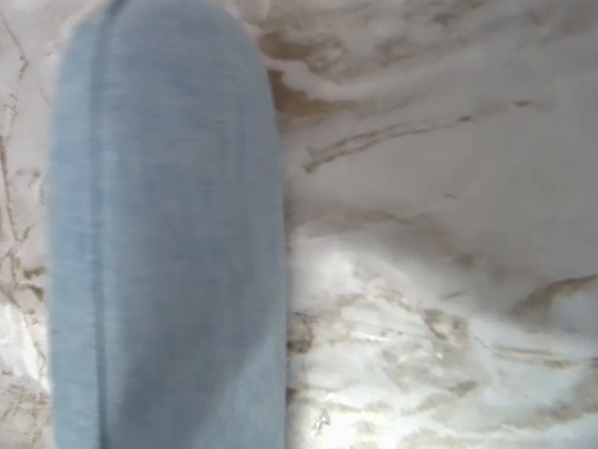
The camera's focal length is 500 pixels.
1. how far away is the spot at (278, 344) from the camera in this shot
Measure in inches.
roughly 5.3 in
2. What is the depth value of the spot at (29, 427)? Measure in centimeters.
roughly 17.7 cm
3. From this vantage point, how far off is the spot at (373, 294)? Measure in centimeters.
roughly 13.7 cm
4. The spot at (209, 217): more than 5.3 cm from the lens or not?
yes
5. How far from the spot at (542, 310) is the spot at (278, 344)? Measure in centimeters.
roughly 6.5 cm
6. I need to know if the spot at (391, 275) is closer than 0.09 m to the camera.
no
